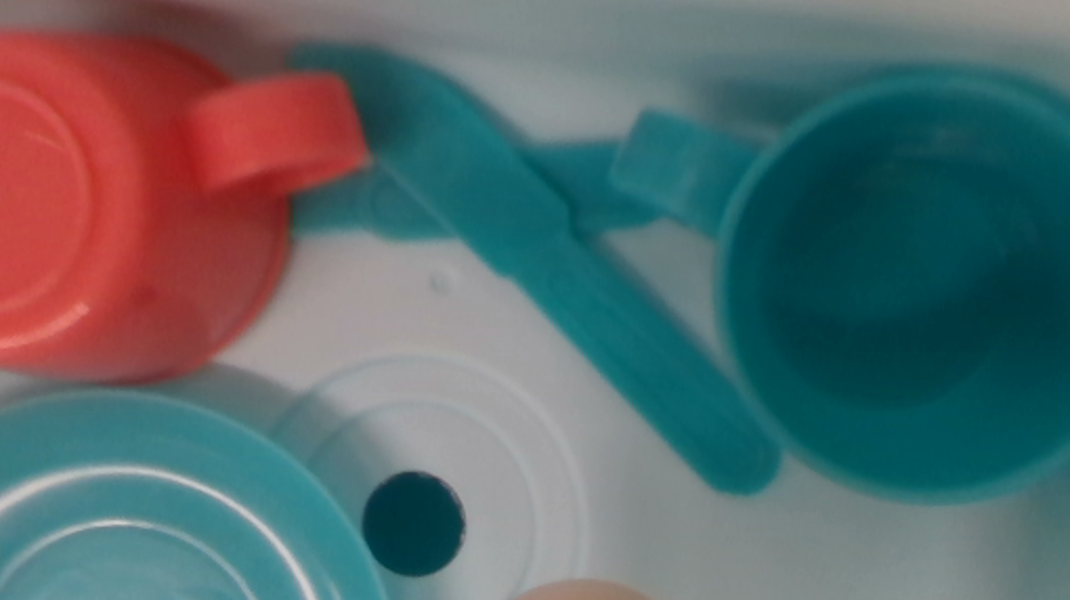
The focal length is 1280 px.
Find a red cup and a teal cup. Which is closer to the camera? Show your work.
Red cup: pixel (93, 187), depth ≈ 17.6 cm
Teal cup: pixel (940, 252), depth ≈ 20.9 cm
Compare the depths: 17.6 < 20.9
Answer: red cup
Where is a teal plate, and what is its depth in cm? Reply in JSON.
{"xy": [126, 575], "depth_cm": 21.8}
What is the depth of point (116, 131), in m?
0.177
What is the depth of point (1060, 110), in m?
0.170
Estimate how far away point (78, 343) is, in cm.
18.2
